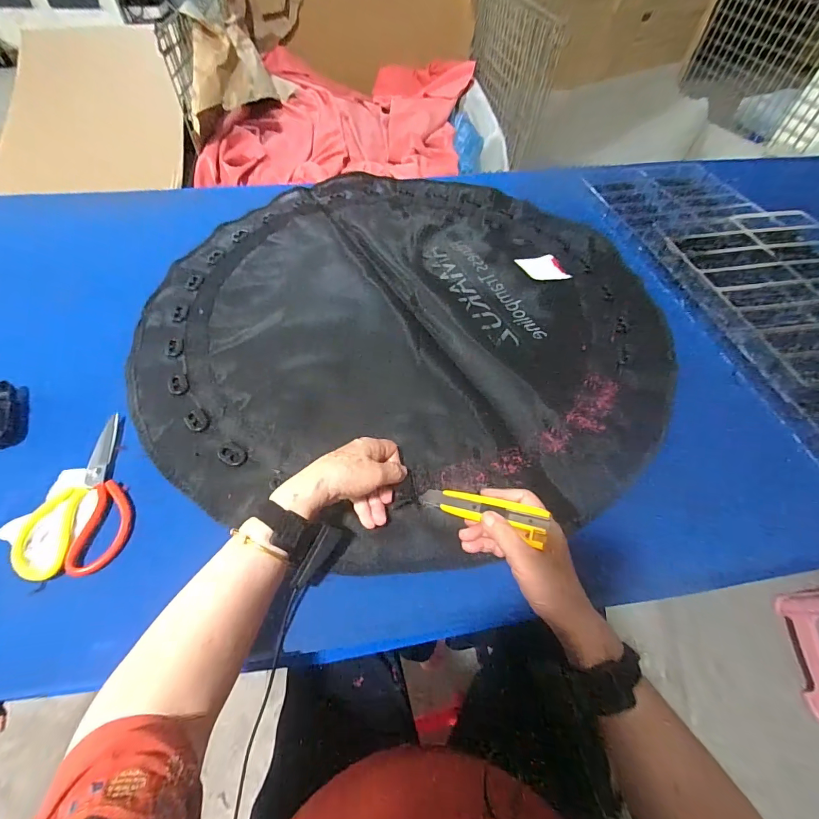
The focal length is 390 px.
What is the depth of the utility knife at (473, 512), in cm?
43.8
